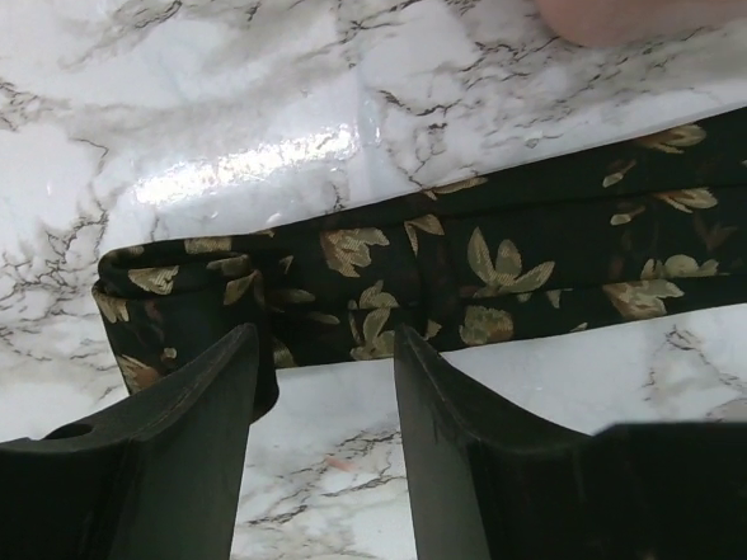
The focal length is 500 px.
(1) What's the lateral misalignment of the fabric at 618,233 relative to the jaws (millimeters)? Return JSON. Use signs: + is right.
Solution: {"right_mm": 109}
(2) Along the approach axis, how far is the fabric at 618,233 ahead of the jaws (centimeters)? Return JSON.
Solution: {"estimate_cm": 4.9}
